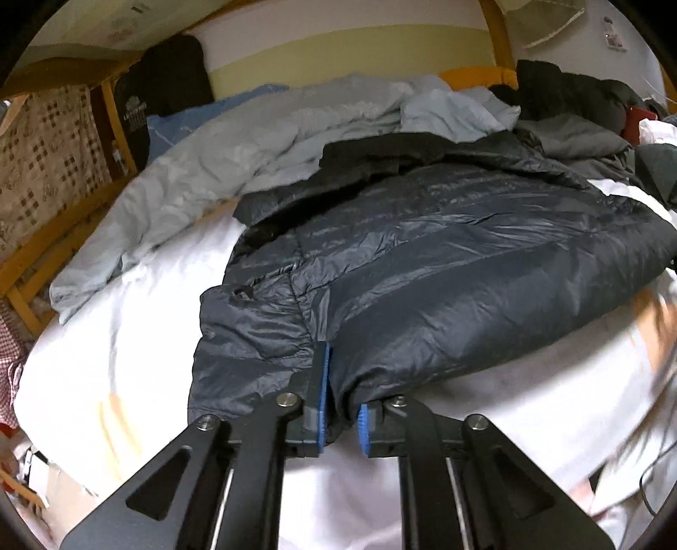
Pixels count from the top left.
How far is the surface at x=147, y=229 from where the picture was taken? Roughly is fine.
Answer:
Looks like 0.57 m.
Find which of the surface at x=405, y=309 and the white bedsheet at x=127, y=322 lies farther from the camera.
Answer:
The white bedsheet at x=127, y=322, I'd say.
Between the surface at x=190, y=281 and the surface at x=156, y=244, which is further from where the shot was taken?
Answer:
Probably the surface at x=156, y=244.
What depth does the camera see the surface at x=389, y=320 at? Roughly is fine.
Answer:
0.11 m.
